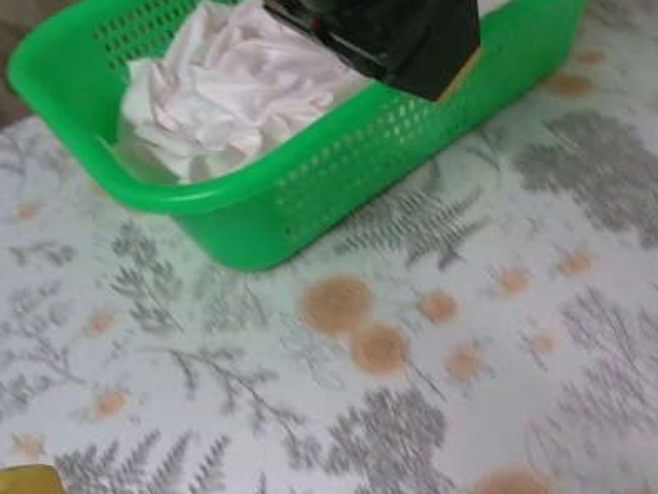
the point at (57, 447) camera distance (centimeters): 33.7
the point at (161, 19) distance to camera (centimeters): 48.5
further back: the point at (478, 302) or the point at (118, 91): point at (118, 91)
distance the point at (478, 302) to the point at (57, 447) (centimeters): 22.8
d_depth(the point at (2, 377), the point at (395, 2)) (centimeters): 12.2
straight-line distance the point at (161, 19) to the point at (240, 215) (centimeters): 22.9
